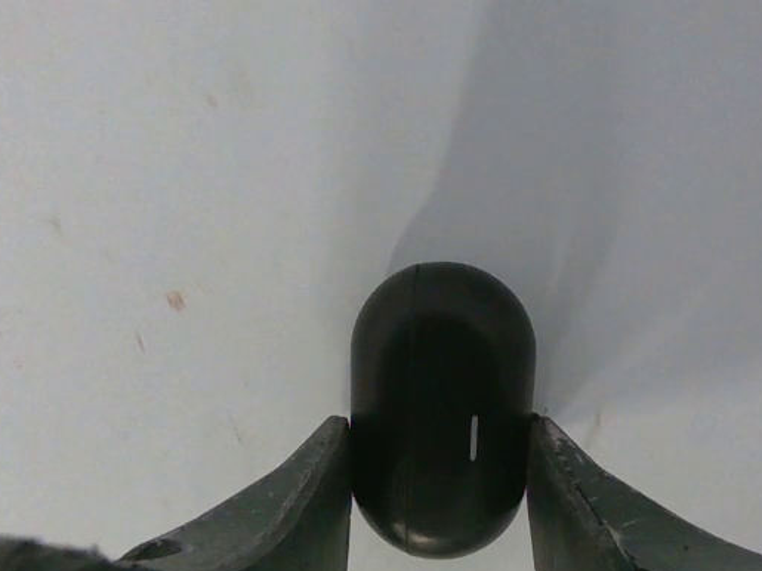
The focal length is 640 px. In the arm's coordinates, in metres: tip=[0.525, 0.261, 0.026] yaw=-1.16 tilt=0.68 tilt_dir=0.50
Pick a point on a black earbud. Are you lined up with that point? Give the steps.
Black earbud: at (441, 333)
Where the gripper would land if lowered straight down: (442, 430)
Gap right in the picture: about 0.002 m
Gap up in the picture: about 0.027 m
Picture right, in the arm's axes = (cos(yaw), sin(yaw)) = (cos(-1.16), sin(-1.16)) = (0.399, -0.917)
Picture up, in the arm's axes = (-sin(yaw), cos(yaw)) = (0.917, 0.399)
Move = gap right * picture right + gap up * picture up = 0.002 * (0.399, -0.917) + 0.027 * (0.917, 0.399) = (0.026, 0.009) m
Target = tip + move = (0.525, 0.261) + (0.026, 0.009) = (0.551, 0.270) m
Length of the move = sqrt(0.026^2 + 0.009^2) = 0.028 m
Lined up (within 0.02 m)? 0.028 >= 0.02, so no
